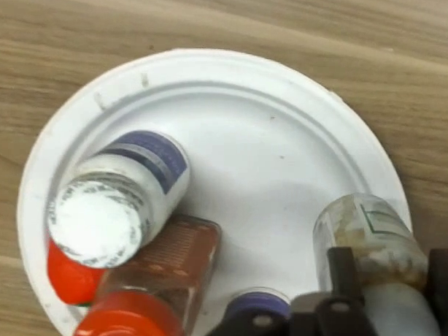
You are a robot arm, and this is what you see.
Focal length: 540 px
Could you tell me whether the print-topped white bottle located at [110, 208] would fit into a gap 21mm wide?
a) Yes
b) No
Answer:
b)
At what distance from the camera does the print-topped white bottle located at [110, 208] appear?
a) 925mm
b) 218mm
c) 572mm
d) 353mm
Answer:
b)
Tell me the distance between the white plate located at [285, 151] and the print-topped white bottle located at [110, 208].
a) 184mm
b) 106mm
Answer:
b)
